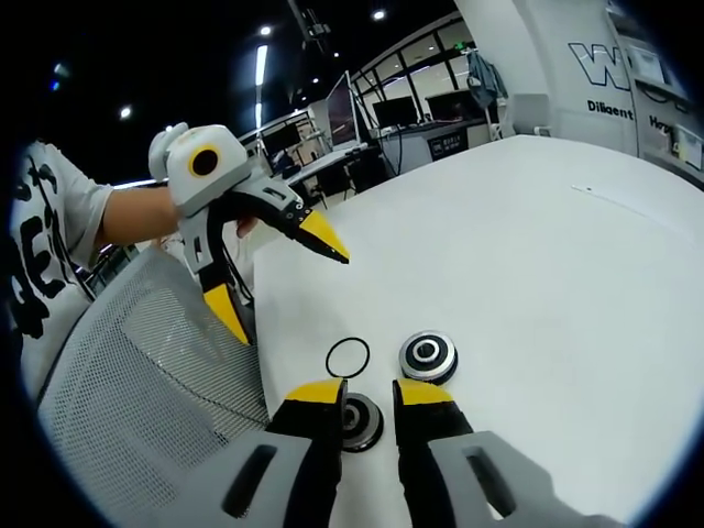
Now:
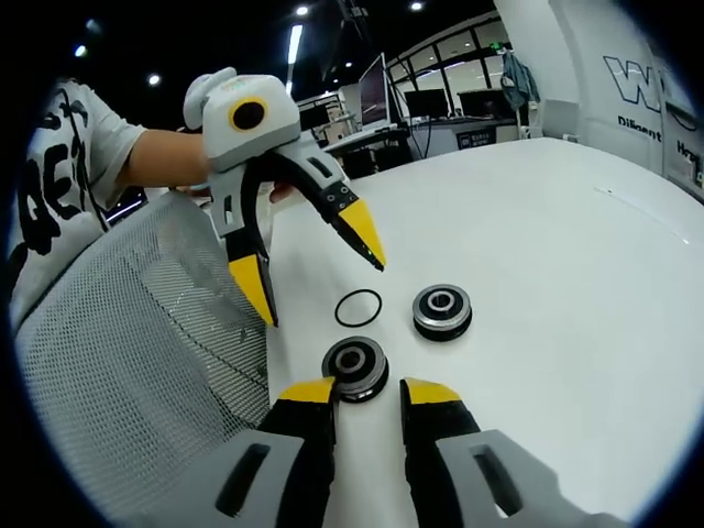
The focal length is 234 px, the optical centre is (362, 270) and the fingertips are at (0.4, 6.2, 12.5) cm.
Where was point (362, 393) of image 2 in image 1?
[360, 446]
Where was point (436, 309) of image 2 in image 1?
[422, 360]
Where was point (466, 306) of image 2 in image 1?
[452, 352]
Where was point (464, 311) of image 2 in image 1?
[450, 359]
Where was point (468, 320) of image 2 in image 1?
[454, 364]
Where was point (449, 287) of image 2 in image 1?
[432, 333]
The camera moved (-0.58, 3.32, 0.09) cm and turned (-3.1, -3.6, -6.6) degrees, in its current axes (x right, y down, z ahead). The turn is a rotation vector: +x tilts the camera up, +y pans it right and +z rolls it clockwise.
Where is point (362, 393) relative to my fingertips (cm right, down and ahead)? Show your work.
Same point in image 1: (360, 446)
Lens distortion: too large to triangulate
Depth ≈ 12.4 cm
Right of the camera ≈ 0.0 cm
Down from the camera ≈ 7.3 cm
Offset = (right, down, depth) - fingertips = (0.0, 7.3, 12.4) - (0.4, 6.2, 12.5) = (-0.4, 1.1, -0.1) cm
Would closing now pinch that exact spot? maybe
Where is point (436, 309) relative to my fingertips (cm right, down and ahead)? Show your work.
Same point in image 1: (422, 360)
Lens distortion: too large to triangulate
Depth ≈ 14.9 cm
Right of the camera ≈ 4.9 cm
Down from the camera ≈ 2.6 cm
Offset = (right, down, depth) - fingertips = (4.9, 2.6, 14.9) - (0.4, 6.2, 12.5) = (4.5, -3.6, 2.4) cm
Would closing now pinch that exact spot? no
